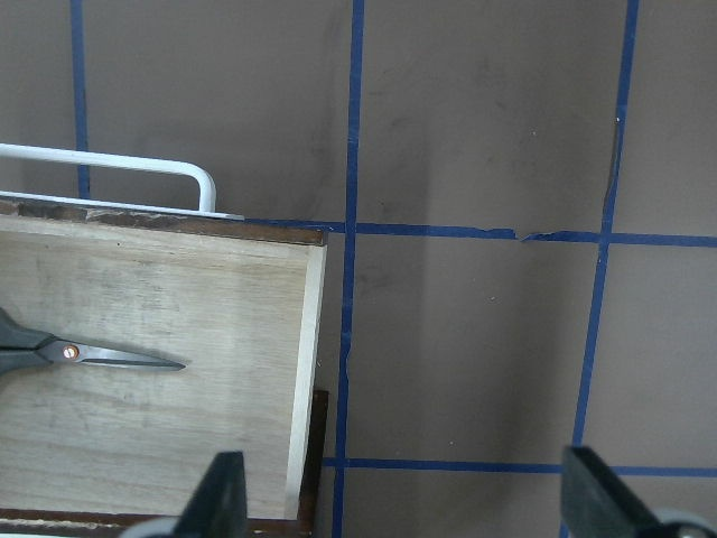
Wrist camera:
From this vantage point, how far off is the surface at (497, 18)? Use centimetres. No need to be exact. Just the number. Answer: 45
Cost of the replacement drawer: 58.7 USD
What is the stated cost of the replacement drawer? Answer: 58.7 USD
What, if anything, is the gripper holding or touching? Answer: The gripper does not appear to be holding or touching anything.
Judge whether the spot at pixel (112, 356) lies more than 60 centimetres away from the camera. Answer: no
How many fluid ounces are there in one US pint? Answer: There are 16 US fluid ounces in one US pint.
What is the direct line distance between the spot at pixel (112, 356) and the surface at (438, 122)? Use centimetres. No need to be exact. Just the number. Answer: 33
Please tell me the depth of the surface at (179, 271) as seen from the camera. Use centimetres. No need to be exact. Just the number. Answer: 37
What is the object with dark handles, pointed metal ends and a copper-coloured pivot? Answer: It is a pair of scissors.
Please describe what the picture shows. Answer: The picture shows a pair of dark-handled scissors lying in an open wooden drawer with a white handle, above a grey surface marked with a grid of blue lines, with dark gripper fingers visible at the lower edge.
